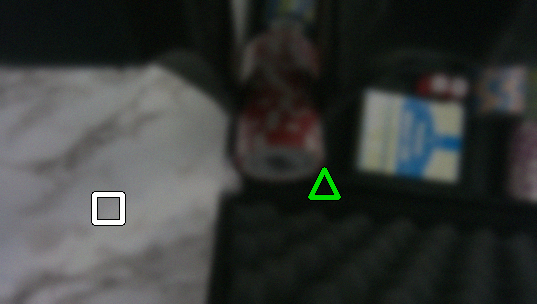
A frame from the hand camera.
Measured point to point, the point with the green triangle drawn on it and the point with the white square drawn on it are 6.5 inches apart.
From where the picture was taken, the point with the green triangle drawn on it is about 7.7 inches away.
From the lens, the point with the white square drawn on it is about 8.3 inches away.
